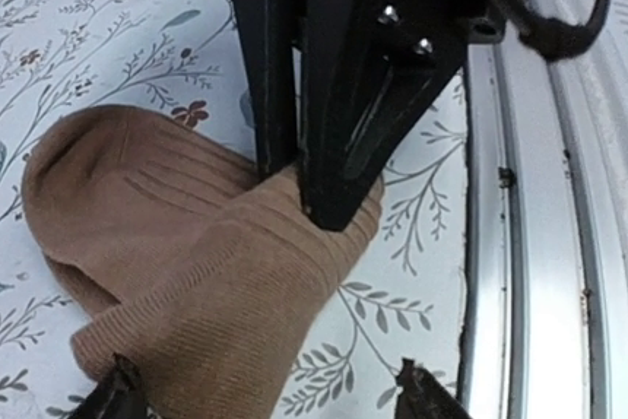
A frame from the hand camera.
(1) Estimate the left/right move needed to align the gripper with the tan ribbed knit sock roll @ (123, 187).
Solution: That's 2.1 inches to the left.
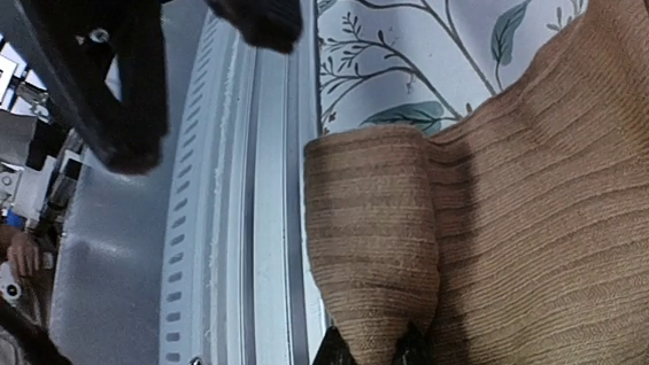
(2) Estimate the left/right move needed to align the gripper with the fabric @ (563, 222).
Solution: That's 1.6 inches to the right.
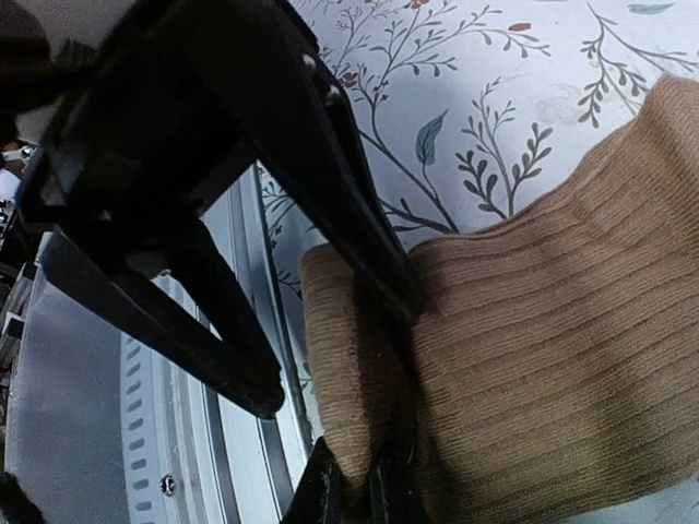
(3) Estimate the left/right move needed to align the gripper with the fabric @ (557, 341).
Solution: That's 2.0 inches to the right.
